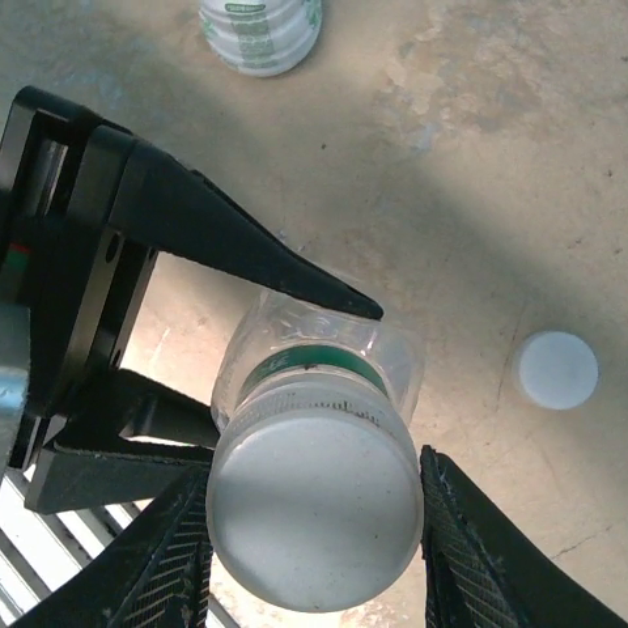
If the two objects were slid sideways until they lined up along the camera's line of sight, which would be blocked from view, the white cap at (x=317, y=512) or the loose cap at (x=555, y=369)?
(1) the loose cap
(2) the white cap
(1) the loose cap
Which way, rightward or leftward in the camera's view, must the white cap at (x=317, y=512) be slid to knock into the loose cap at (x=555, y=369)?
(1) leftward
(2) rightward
(2) rightward
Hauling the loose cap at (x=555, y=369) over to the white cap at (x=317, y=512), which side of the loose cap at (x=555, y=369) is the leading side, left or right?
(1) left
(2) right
(1) left
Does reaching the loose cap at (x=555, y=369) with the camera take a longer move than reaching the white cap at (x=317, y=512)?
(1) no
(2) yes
(2) yes
